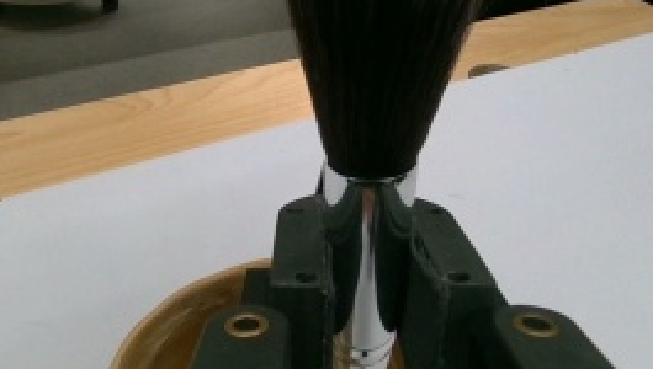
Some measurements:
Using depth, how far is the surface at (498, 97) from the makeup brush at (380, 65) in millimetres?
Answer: 314
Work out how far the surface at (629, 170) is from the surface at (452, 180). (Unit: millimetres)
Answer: 110
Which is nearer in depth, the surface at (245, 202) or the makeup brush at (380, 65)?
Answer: makeup brush at (380, 65)
